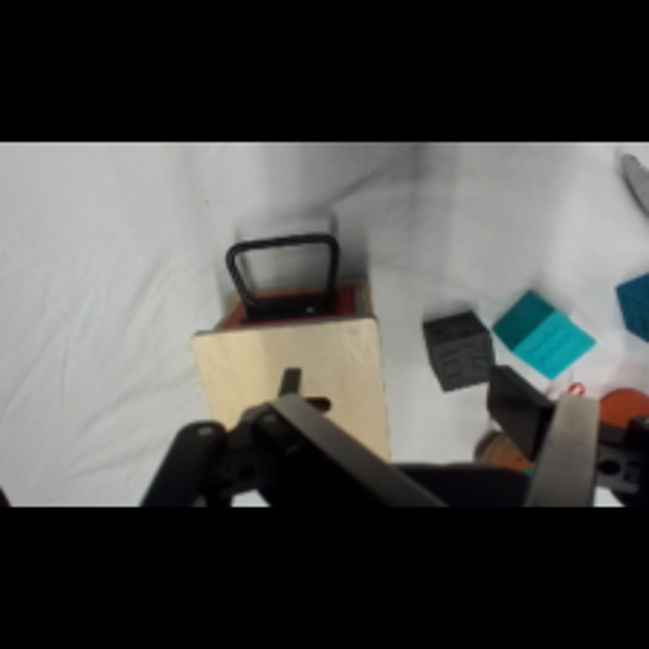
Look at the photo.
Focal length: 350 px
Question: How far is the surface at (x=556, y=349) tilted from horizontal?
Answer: Around 3°.

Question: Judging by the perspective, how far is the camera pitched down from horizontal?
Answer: Around 67°.

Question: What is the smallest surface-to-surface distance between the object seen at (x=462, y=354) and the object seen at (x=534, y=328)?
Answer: Around 15 mm.

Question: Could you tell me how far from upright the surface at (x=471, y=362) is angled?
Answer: Around 86°.

